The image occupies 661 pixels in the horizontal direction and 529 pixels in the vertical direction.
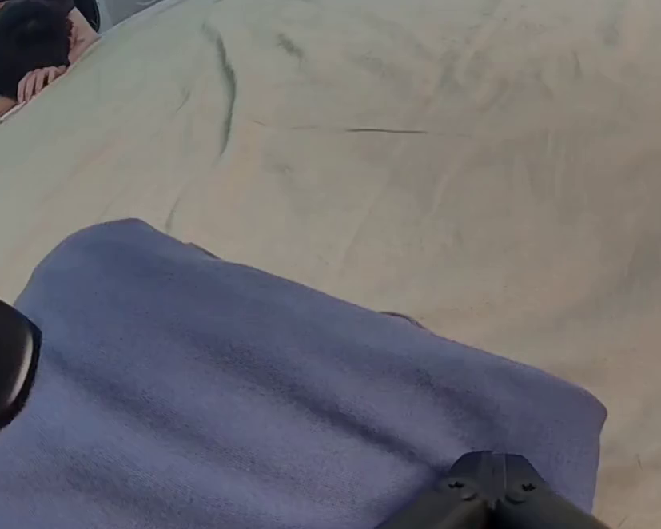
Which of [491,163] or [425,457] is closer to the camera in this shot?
[425,457]

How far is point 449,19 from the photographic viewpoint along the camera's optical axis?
40.8cm

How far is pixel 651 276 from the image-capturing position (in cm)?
14.8

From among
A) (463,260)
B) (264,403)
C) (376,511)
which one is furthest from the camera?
(463,260)

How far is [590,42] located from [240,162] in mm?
297

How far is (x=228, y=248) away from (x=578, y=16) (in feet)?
1.313

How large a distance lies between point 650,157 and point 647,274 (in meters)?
0.089

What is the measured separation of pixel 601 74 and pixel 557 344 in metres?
0.237

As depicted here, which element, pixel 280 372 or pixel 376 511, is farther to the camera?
pixel 280 372

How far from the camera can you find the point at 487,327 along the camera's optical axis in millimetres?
157

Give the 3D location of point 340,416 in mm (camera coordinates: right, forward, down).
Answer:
(1, 125, 42)

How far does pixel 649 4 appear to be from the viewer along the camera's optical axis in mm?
375

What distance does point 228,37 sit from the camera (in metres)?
0.534

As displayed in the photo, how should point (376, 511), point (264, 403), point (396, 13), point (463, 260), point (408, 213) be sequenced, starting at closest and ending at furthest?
point (376, 511) < point (264, 403) < point (463, 260) < point (408, 213) < point (396, 13)

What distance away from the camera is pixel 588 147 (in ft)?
0.698

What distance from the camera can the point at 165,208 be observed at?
0.274 meters

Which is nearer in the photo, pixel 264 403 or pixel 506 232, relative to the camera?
pixel 264 403

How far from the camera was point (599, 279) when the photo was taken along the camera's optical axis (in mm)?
154

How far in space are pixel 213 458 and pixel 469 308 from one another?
0.339 feet

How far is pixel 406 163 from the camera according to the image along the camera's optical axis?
24.0cm

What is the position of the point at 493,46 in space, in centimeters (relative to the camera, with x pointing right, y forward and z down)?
(12.4, 33.3, -18.3)

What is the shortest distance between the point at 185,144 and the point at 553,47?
30.0 cm

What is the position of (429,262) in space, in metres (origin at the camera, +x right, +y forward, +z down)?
(0.041, 0.186, -0.001)
